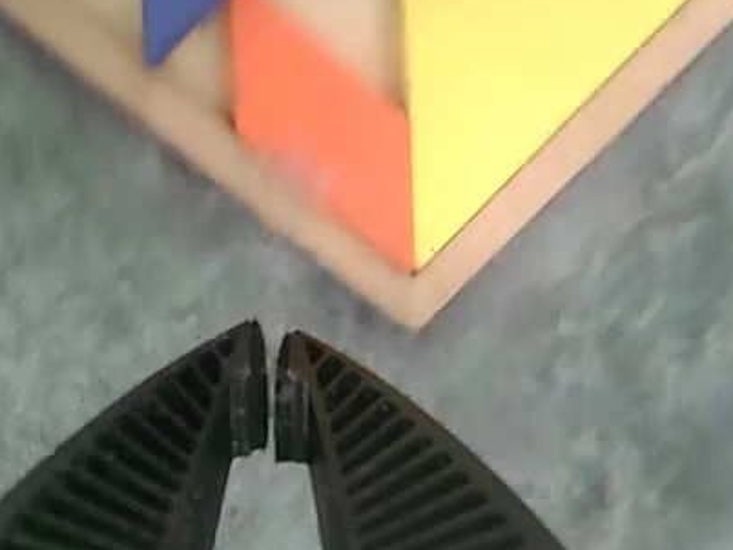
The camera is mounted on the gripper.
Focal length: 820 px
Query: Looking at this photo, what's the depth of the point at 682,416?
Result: about 0.211 meters
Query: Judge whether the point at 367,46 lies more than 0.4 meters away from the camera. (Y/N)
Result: N
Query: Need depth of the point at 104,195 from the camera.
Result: about 0.176 meters
